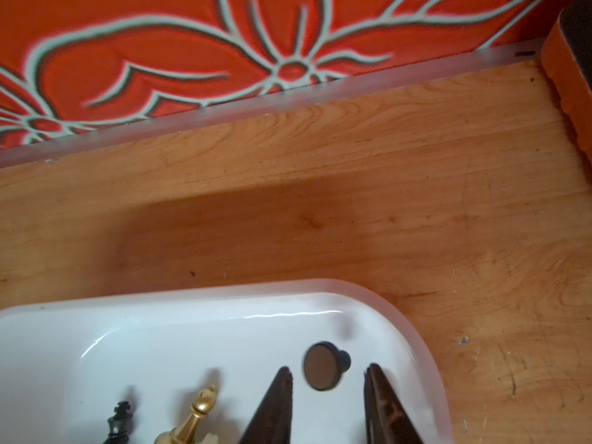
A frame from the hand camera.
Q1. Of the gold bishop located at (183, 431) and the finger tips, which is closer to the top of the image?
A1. the finger tips

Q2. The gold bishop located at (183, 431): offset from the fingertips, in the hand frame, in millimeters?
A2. left 88, then down 83, then forward 27

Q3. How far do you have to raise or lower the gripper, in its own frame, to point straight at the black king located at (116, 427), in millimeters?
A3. down 91

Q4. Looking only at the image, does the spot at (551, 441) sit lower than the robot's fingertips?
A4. yes

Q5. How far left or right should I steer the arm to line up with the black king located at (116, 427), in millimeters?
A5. left 136

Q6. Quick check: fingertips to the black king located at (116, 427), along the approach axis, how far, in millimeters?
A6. 33

